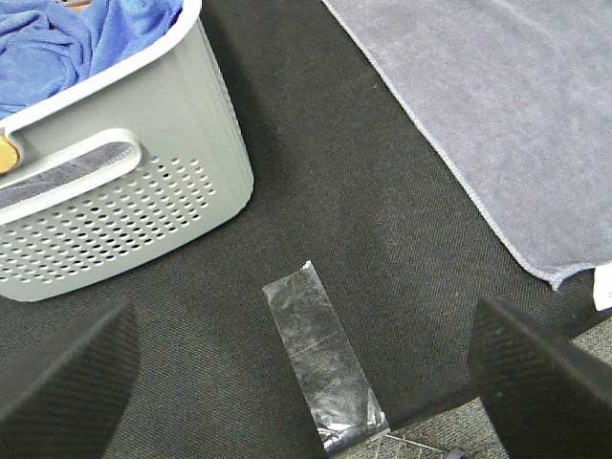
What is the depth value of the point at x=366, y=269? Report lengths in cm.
37.6 centimetres.

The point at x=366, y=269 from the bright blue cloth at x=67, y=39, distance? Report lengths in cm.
35.8 centimetres.

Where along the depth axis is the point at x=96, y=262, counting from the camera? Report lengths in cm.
37.4 centimetres.

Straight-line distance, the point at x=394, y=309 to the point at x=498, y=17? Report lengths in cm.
32.9 centimetres.

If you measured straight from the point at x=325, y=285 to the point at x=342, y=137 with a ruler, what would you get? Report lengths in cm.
14.7 centimetres.

